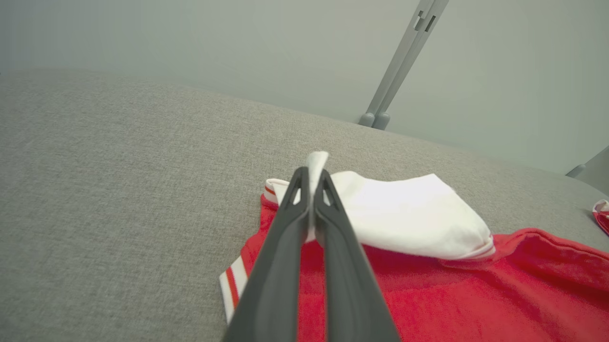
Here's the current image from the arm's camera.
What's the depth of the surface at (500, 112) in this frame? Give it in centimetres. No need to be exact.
66cm
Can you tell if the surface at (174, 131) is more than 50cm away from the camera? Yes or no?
no
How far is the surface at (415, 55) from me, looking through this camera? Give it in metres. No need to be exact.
0.54m
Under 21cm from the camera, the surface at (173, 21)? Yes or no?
no
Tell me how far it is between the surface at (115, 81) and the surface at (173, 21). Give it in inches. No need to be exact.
12in
